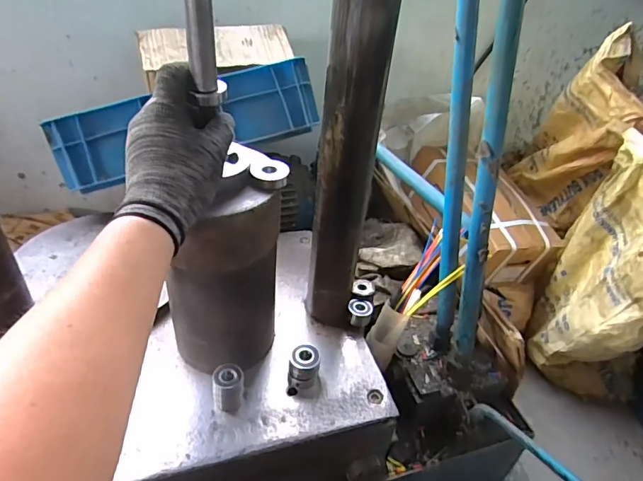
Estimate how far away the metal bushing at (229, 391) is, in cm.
54.5
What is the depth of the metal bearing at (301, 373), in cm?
57.9
